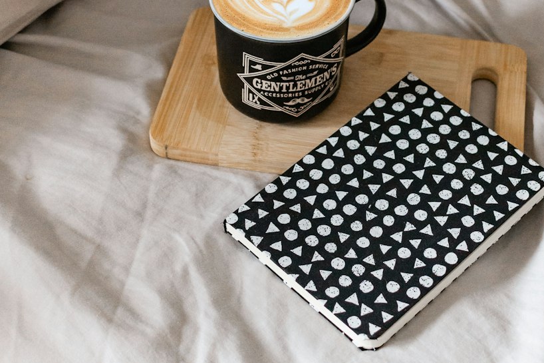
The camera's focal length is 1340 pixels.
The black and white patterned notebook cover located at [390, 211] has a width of 10.3 centimeters.
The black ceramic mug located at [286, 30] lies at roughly 75.0 centimeters from the camera.
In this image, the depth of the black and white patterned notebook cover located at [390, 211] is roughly 72.6 centimeters.
